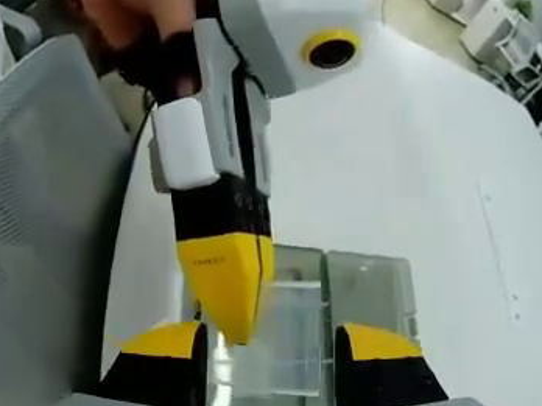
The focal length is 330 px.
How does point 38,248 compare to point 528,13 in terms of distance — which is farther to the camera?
point 528,13

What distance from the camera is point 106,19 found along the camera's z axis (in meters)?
0.14

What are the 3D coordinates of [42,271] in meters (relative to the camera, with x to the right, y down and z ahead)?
(-0.189, 0.060, 0.223)

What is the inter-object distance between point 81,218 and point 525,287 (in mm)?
685

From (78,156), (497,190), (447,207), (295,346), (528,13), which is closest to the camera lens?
(78,156)

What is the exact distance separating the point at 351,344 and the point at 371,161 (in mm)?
398

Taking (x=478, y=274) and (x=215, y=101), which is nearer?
(x=215, y=101)

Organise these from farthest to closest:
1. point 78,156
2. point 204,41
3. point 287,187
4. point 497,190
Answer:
point 497,190 > point 287,187 > point 78,156 > point 204,41

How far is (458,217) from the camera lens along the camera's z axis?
47.2cm

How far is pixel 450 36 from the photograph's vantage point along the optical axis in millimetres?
3138

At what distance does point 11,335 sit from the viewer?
0.573ft

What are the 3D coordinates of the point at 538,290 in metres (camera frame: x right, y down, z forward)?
(0.517, 0.181, 0.471)

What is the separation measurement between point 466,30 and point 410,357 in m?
4.25

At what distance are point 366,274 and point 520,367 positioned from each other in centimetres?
36.5

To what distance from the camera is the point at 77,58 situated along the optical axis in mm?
225

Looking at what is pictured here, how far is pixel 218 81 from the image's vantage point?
11.7 cm

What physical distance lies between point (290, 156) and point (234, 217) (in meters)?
0.30

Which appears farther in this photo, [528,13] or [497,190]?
[528,13]

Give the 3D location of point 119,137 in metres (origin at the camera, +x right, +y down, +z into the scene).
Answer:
(-0.160, -0.067, 0.317)

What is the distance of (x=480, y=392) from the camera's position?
33.1 centimetres

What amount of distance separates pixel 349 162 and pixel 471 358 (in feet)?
1.08

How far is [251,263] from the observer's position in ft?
0.40

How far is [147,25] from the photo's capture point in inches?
5.45
